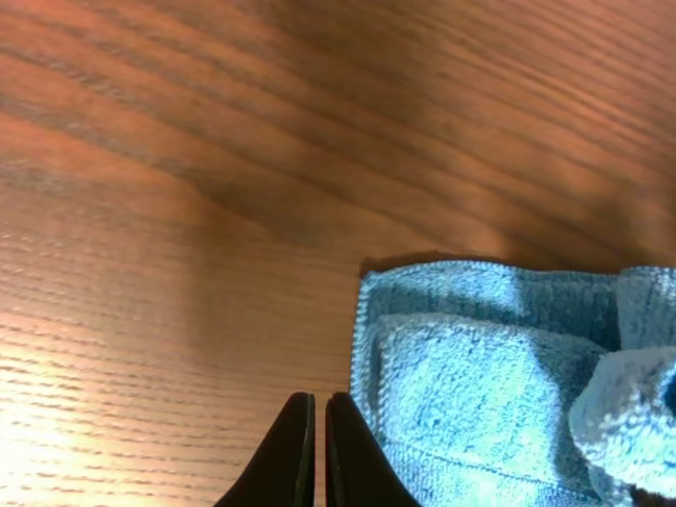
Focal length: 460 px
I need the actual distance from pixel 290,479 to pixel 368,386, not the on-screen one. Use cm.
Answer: 11.1 centimetres.
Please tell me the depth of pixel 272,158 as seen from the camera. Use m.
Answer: 0.159 metres.
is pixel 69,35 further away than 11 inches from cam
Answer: No.
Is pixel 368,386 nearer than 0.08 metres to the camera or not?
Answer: No.
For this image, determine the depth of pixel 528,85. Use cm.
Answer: 19.4 centimetres.
